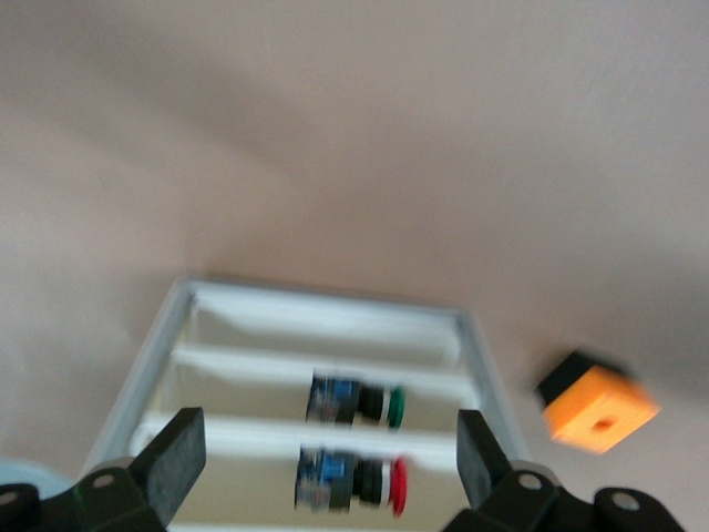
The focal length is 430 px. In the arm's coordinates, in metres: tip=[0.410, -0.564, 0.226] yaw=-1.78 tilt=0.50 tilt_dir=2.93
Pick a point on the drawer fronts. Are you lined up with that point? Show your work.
Drawer fronts: pixel (299, 433)
Spot straight below the gripper: (342, 189)
Error right in the image: about -0.032 m
Error up in the image: about -0.115 m
Image right, in the arm's axes = (cos(yaw), sin(yaw)) = (cos(-1.78), sin(-1.78)) = (-0.208, -0.978)
Image up, in the arm's axes = (-sin(yaw), cos(yaw)) = (0.978, -0.208)
Move = error right * image right + error up * image up = -0.032 * (-0.208, -0.978) + (-0.115) * (0.978, -0.208) = (-0.106, 0.055) m
Goal = tip + move = (0.410, -0.564) + (-0.106, 0.055) = (0.304, -0.509) m
Distance to move = sqrt((-0.106)^2 + 0.055^2) = 0.119 m
Lined up (within 0.02 m)? 0.119 >= 0.02, so no
